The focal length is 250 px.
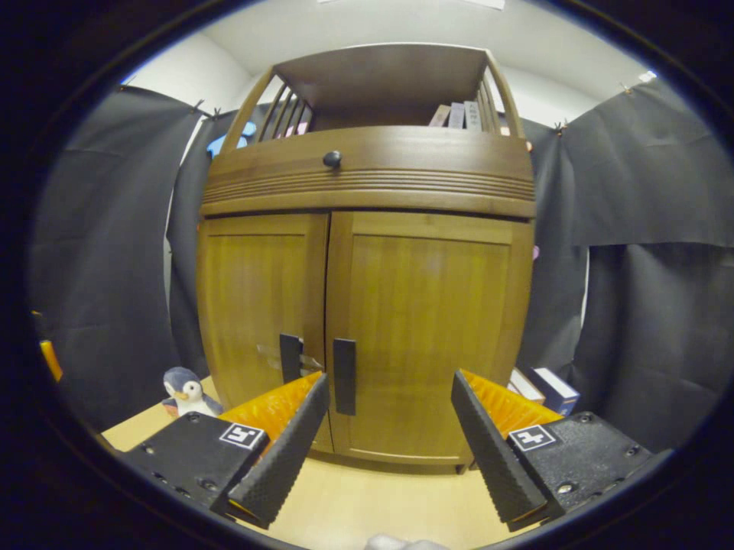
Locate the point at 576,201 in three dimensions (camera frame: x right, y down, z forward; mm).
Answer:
(857, -363, 687)

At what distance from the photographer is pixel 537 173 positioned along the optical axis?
2.326 feet

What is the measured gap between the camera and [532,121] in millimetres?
694

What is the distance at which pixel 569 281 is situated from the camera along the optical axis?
28.49 inches

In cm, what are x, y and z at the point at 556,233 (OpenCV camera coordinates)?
(72.8, -19.3, 72.5)

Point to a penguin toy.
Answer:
(185, 391)

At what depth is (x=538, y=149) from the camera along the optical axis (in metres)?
0.699

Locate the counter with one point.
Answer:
(359, 504)

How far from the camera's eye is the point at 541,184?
71.2 centimetres

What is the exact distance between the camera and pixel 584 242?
67.4cm

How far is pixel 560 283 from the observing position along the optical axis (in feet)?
2.396

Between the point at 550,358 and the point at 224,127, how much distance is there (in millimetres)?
1743

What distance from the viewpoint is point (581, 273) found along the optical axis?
711 millimetres

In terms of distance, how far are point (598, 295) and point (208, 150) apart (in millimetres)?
1695
